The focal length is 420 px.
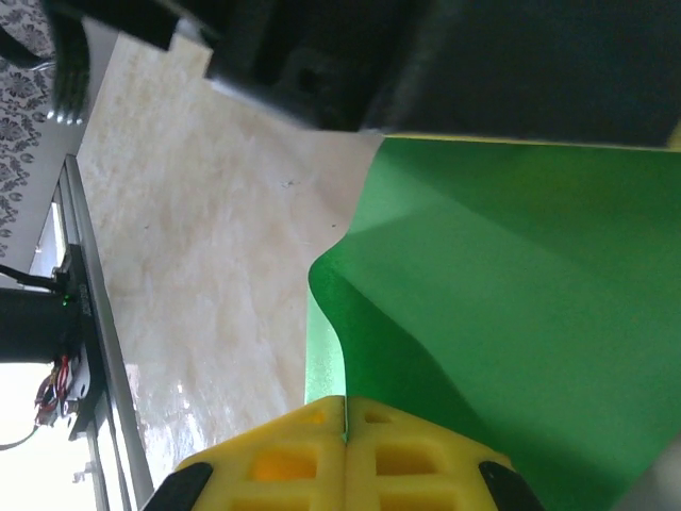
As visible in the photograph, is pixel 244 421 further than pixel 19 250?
No

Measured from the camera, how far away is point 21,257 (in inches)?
24.01

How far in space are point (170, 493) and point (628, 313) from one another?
0.294 feet

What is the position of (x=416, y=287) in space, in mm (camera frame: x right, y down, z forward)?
(22, 8, 122)

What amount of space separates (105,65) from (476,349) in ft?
1.912

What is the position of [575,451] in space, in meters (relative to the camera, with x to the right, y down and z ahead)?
(0.050, 0.041, 0.089)

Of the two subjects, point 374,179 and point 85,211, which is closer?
point 374,179

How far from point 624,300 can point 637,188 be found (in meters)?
0.024

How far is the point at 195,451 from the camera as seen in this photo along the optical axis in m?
0.198

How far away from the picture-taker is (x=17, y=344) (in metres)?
0.323

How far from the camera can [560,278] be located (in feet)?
0.313

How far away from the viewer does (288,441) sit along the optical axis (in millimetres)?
71

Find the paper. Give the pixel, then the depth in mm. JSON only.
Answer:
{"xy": [511, 298], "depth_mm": 102}

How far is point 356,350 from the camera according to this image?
122mm

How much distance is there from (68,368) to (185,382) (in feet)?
0.634

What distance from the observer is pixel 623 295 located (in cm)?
8.6

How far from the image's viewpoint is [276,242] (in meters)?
0.181

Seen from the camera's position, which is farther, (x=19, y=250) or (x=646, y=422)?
(x=19, y=250)
